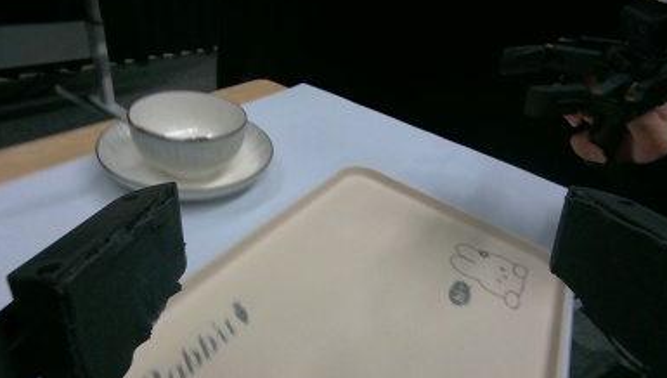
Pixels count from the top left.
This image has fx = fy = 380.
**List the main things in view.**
Bowl, saucer, tray, table, grippers, hand

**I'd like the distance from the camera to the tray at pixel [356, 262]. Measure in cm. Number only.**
35.1

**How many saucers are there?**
One

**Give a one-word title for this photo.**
Tableware

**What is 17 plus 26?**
43

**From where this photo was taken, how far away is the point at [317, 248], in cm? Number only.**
35.7

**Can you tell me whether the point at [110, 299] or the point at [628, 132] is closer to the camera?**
point at [110, 299]

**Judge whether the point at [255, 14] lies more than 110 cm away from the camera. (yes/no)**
Yes

